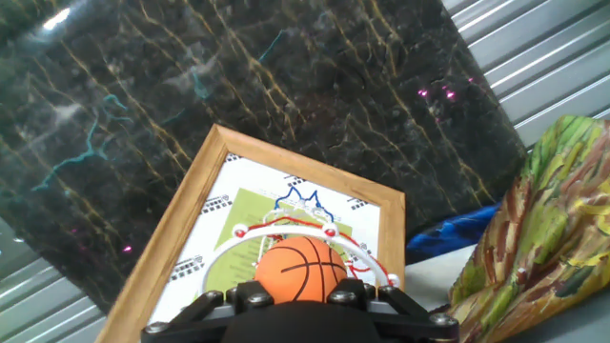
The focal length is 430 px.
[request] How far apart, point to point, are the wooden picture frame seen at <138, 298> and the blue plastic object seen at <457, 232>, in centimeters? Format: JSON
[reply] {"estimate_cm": 39.6}
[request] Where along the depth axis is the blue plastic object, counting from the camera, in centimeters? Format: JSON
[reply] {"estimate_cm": 56.9}
